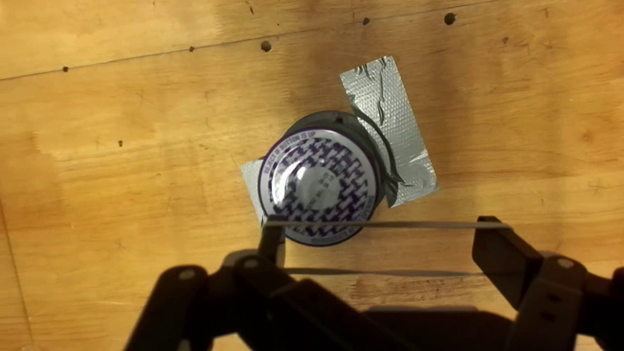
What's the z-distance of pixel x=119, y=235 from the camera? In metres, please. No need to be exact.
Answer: It's roughly 0.35 m from the lens.
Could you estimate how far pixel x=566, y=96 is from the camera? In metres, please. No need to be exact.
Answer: It's about 0.30 m away.
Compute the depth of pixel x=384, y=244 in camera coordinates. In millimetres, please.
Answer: It's about 326 mm away.
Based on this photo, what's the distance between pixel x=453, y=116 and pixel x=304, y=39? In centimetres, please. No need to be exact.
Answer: About 15 cm apart.
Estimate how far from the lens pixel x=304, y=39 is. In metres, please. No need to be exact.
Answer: That's 0.31 m.
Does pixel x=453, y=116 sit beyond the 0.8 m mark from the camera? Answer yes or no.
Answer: no
